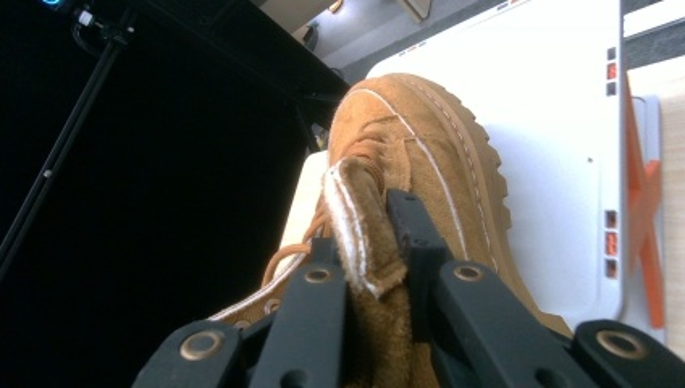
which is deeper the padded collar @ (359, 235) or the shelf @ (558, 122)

the shelf

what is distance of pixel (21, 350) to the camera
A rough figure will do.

38 in

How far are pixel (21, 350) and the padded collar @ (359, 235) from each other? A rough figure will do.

51 in

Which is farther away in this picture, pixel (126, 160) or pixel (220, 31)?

pixel (220, 31)

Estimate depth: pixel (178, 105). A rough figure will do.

49 in

